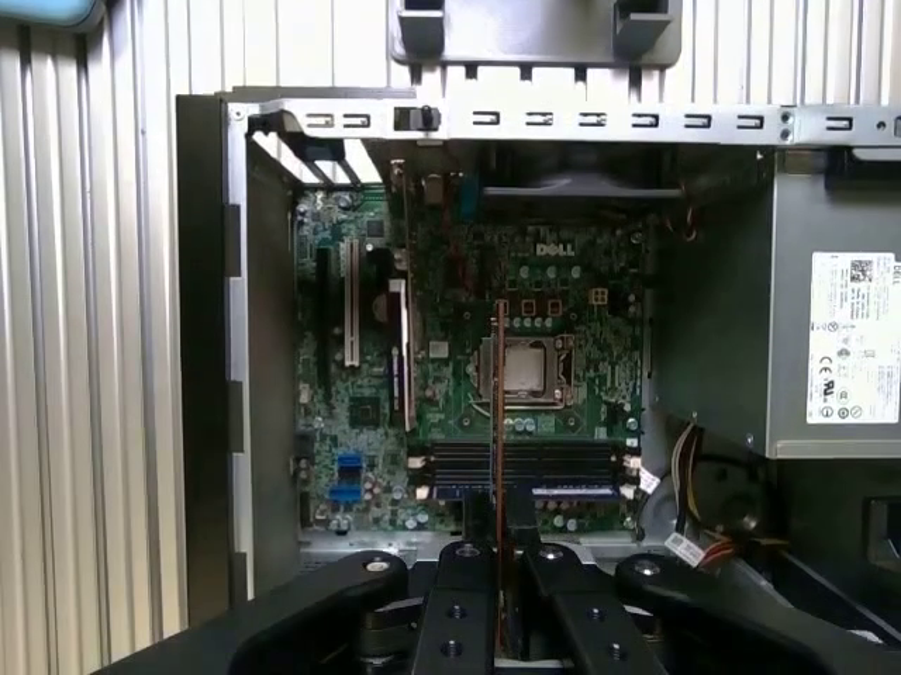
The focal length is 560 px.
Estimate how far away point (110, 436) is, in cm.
41.0
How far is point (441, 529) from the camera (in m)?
0.401
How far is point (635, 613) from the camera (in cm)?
10.1
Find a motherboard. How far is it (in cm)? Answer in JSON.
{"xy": [401, 277], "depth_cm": 33.3}
